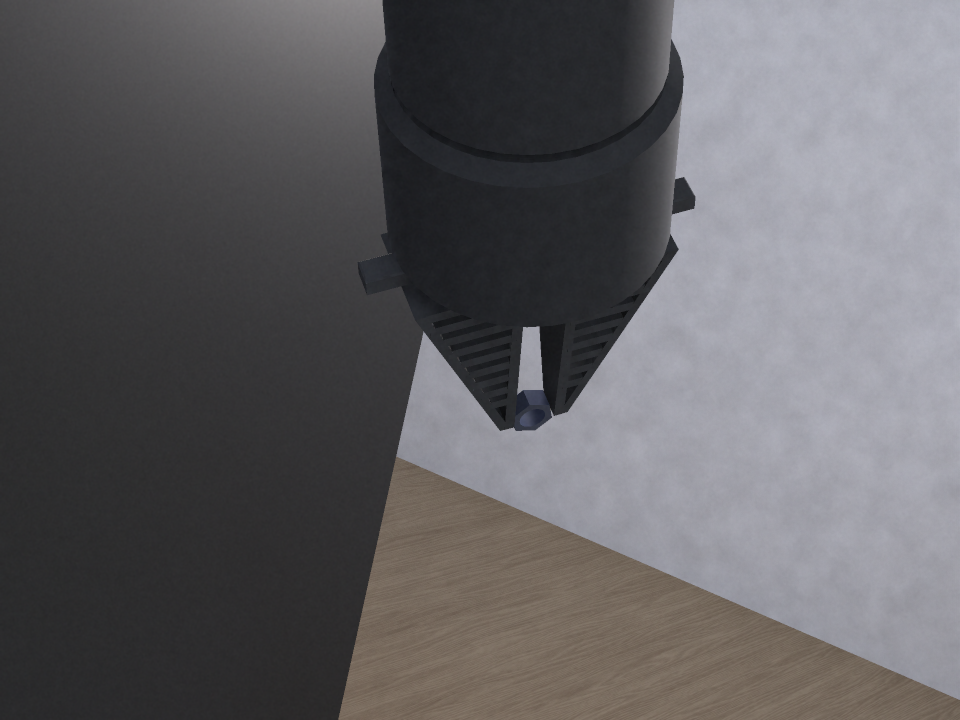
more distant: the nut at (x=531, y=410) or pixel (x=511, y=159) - The nut at (x=531, y=410)
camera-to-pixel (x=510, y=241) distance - 45.8cm
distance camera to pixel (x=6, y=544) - 72.8cm
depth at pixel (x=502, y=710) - 246.3cm
